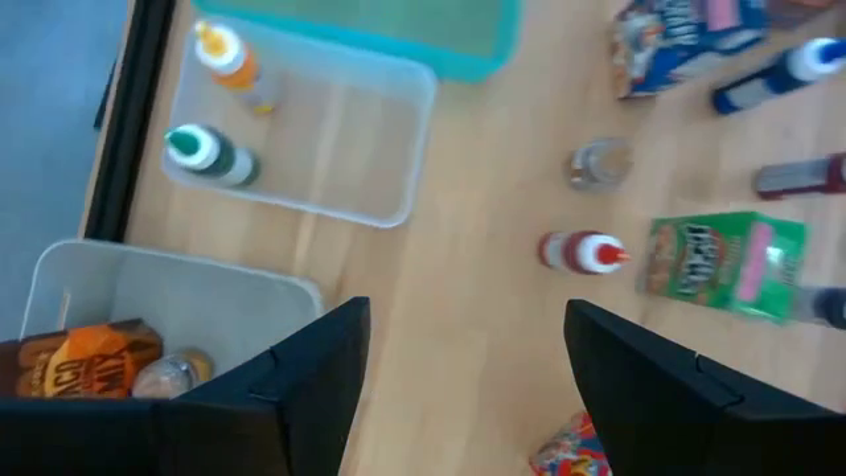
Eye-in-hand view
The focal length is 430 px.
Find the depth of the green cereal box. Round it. 0.31m.
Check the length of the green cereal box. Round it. 0.12m.
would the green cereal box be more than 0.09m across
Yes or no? No.
